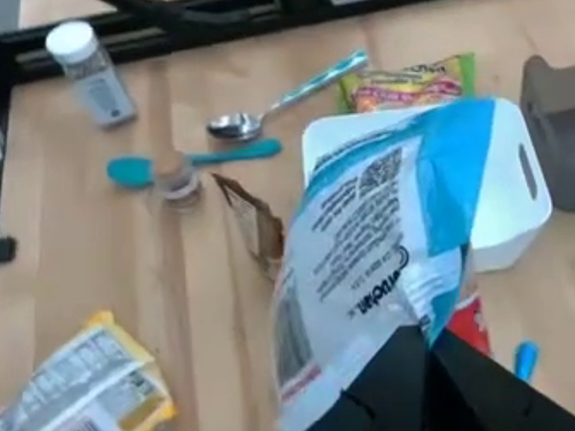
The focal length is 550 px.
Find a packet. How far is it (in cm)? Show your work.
Pixel: (426, 84)
Opposite edges: (342, 96), (474, 74)
Size in pixels = sqrt((474 - 342)**2 + (96 - 74)**2) = 134 px
True size ~ 14.3 cm
Distance from the camera = focal length * true size / size in pixels = 550 * 14.3 / 134 = 58.7 cm
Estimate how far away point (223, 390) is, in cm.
46.3
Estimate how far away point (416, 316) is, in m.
0.10
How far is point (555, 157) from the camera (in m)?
0.49
